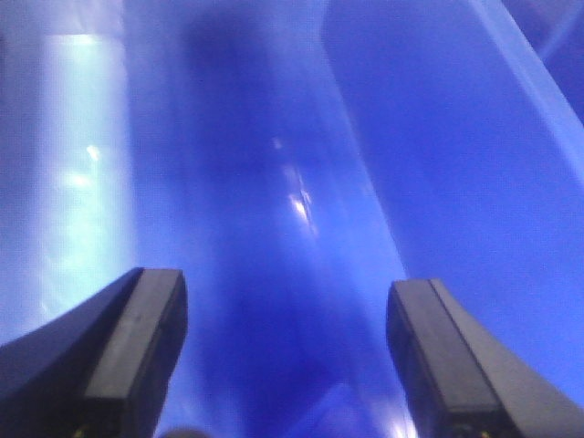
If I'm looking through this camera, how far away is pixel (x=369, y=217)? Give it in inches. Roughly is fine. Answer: 14
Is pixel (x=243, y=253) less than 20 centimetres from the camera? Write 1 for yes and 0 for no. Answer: 0
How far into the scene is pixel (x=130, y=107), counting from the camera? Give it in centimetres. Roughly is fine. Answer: 39
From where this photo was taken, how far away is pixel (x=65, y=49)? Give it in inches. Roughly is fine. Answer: 16
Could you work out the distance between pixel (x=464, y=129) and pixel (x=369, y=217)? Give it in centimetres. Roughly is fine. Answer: 12
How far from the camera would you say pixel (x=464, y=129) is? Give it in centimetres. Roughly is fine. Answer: 26
